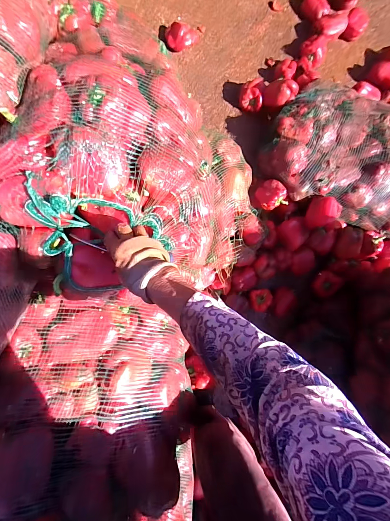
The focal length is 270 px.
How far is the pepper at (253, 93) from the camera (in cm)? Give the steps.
Edges: (254, 78), (254, 113)
True span ≈ 13.1 cm
Apparent span = 113 - 78 = 35 px
Depth = focal length · true span / apparent span = 270 · 13.1 / 35 = 101.1 cm
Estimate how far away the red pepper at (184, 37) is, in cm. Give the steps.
Edges: (164, 37), (199, 36)
True span ≈ 13.0 cm
Apparent span = √((199 - 164)² + (37 - 36)²) = 35 px
Depth = focal length · true span / apparent span = 270 · 13.0 / 35 = 100.3 cm
